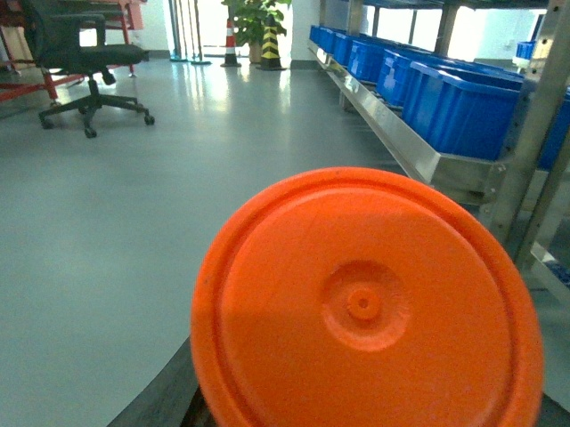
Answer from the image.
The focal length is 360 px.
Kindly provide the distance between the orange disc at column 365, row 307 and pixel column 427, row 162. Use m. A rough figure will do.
0.83 metres
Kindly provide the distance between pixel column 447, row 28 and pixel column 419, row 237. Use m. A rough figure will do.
2.72 metres
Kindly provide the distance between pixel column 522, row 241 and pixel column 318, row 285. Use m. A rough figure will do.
0.91 metres
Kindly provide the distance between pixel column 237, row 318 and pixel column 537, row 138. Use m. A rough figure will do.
0.83 metres
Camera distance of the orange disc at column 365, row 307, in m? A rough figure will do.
0.07 metres
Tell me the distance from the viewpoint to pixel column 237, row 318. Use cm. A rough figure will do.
7 centimetres
